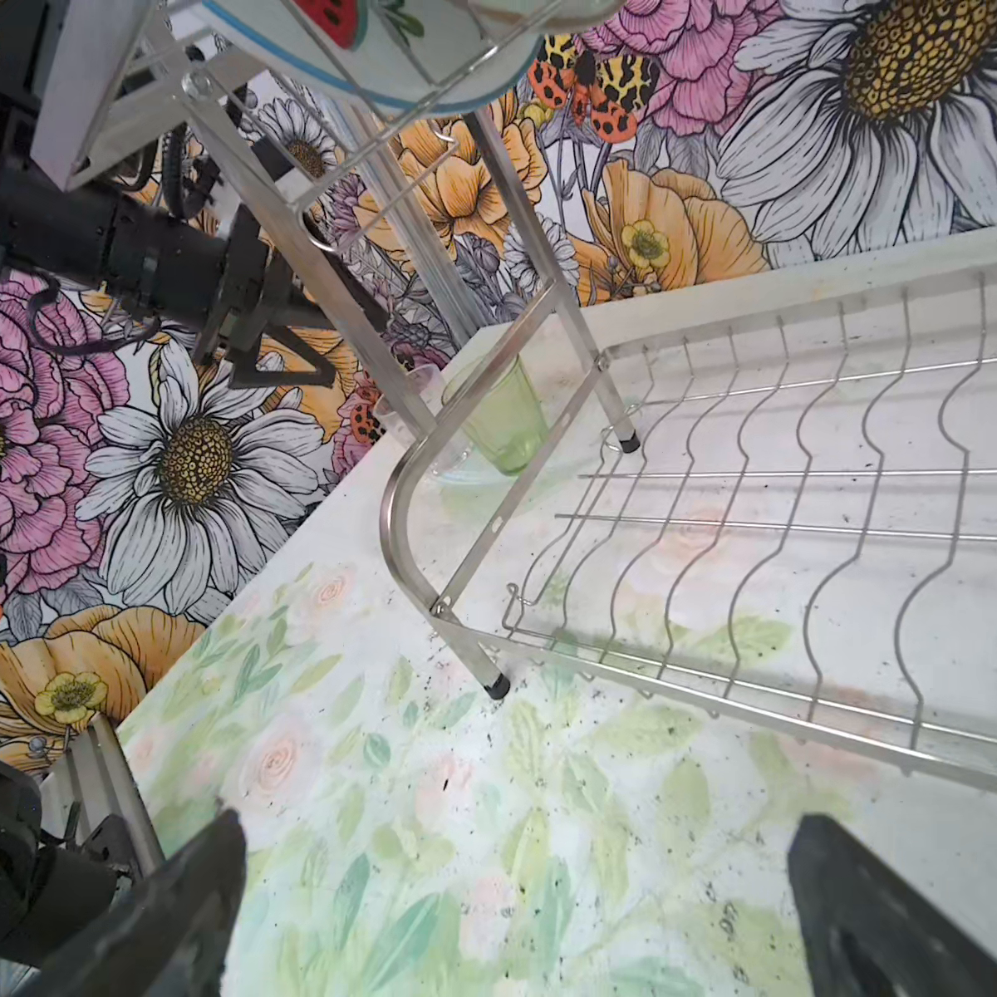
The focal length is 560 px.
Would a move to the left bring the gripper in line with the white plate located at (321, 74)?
Yes
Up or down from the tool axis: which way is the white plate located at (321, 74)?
up
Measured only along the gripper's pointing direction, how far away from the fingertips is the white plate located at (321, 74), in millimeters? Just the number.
143
